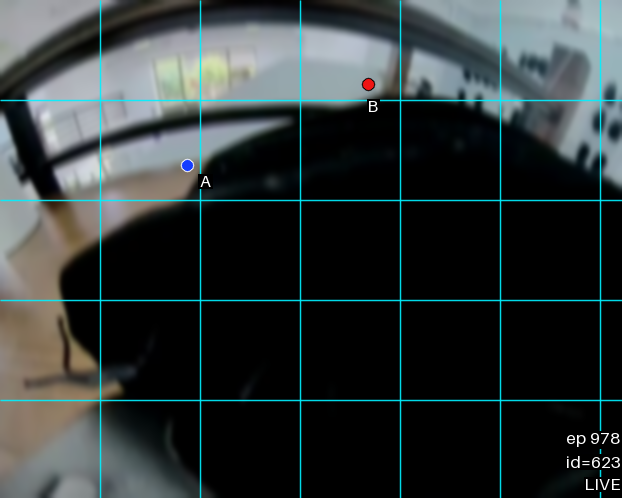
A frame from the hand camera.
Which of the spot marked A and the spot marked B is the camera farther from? the spot marked B
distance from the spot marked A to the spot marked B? 2.02 m
